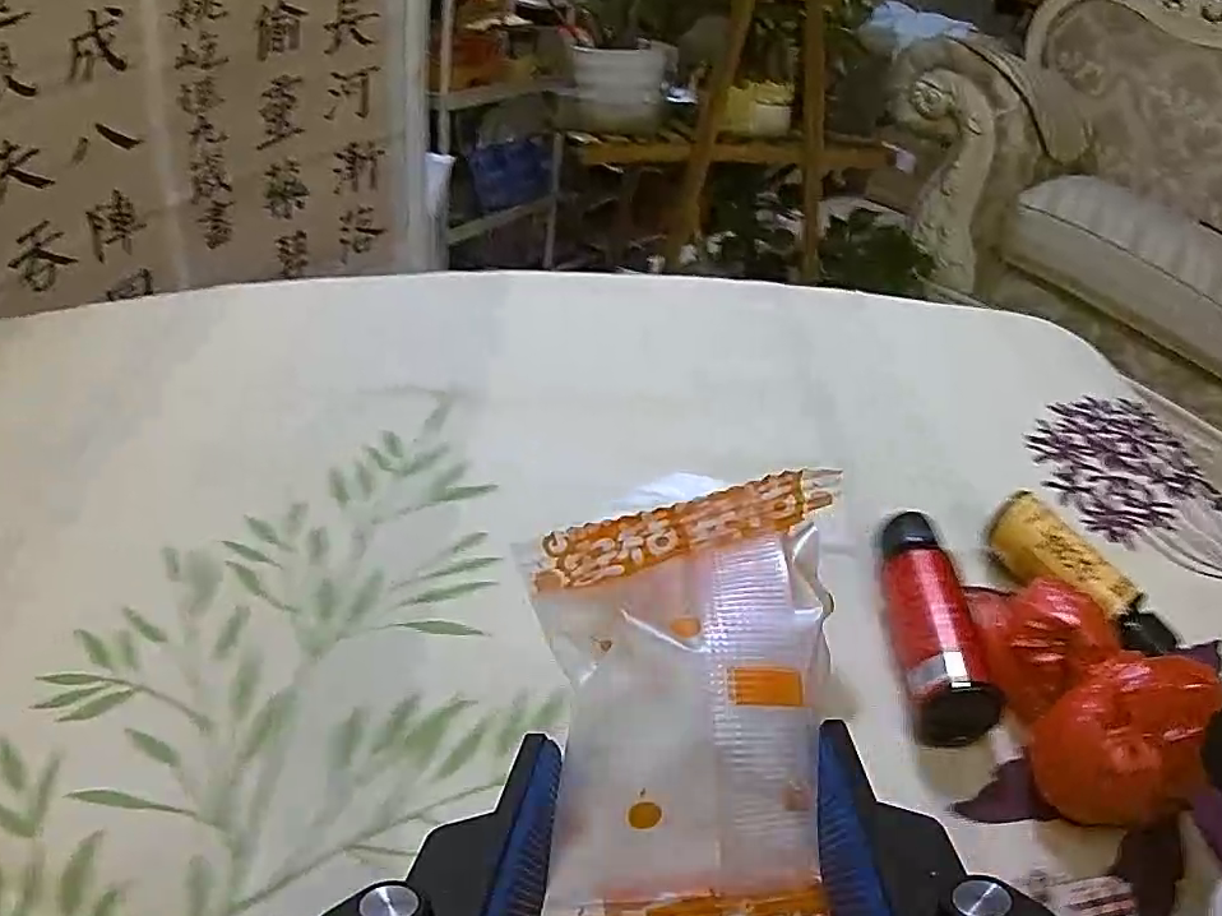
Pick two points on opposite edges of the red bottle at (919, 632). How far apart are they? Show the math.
True size ≈ 2.2 cm
Edges: (889, 641), (970, 617)
Apparent size = √((970 − 889)² + (641 − 617)²) = 84 px
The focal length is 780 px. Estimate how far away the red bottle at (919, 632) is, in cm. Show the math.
Depth = focal length × true size / apparent size = 780 × 2.2 / 84 = 20.4 cm
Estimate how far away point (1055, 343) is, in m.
0.371
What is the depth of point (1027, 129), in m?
1.267
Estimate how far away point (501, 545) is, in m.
0.222
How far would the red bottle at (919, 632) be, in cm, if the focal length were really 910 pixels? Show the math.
Depth = focal length × true size / apparent size = 910 × 2.2 / 84 = 23.8 cm
